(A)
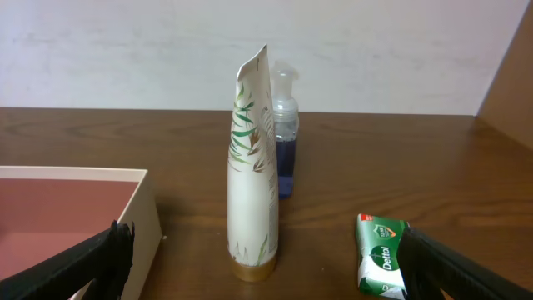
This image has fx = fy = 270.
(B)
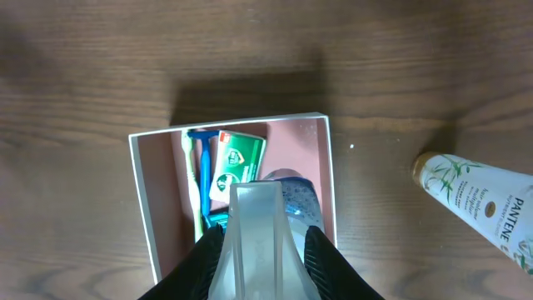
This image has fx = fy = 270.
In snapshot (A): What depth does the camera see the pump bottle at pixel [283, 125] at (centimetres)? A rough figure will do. 32 centimeters
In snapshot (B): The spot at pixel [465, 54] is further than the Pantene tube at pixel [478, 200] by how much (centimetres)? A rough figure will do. 9 centimeters
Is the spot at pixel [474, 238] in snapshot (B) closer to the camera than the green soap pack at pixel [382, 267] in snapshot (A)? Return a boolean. False
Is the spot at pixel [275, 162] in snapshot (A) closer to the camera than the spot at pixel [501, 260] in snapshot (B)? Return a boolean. True
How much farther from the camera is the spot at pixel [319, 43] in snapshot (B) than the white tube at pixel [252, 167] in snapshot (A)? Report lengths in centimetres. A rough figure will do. 12 centimeters
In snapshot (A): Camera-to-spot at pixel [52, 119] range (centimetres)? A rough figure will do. 54 centimeters
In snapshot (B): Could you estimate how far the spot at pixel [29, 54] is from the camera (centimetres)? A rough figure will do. 35 centimeters
